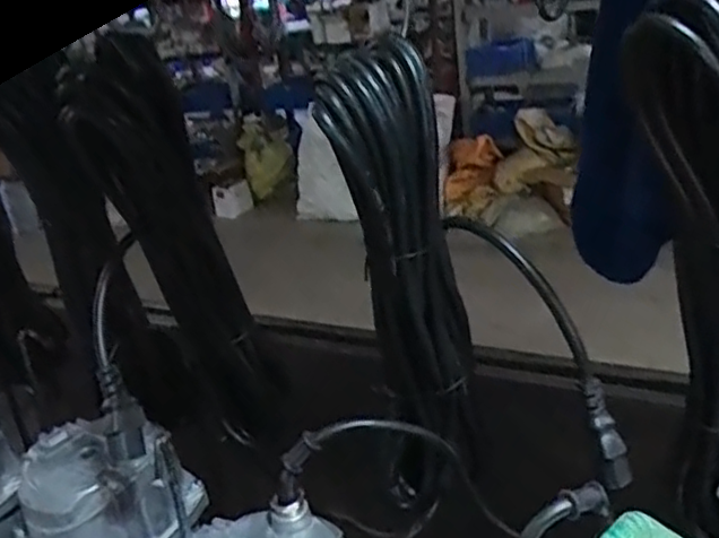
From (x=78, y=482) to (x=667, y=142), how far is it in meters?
0.472

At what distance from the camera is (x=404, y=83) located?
15.99 inches

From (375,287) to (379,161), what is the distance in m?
0.100

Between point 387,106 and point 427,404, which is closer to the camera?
point 387,106

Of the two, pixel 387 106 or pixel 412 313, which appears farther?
pixel 412 313

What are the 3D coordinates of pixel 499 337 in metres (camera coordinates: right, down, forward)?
(0.306, 0.150, 1.610)

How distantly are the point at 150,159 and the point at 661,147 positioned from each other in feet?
1.206

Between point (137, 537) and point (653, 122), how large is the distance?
18.14 inches

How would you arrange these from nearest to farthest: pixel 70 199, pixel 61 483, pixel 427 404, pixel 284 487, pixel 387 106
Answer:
pixel 387 106
pixel 284 487
pixel 427 404
pixel 61 483
pixel 70 199

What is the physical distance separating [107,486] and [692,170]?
44.6 cm

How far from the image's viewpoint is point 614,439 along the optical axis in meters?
0.432

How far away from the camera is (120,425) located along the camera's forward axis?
481 millimetres

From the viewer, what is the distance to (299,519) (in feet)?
1.541

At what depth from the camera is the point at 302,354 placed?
4.062ft

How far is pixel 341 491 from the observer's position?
69.2cm

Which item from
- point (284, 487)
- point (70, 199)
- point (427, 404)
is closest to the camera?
point (284, 487)

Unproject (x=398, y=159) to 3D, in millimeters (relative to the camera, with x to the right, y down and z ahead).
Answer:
(22, -60, 405)

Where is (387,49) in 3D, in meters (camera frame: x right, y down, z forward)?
(0.015, -0.123, 0.410)

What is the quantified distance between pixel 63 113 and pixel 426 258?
265mm

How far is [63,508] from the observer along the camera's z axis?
53.7cm

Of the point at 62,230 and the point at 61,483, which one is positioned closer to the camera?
the point at 61,483

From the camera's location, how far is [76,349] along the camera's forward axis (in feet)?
2.708

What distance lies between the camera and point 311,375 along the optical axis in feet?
4.157
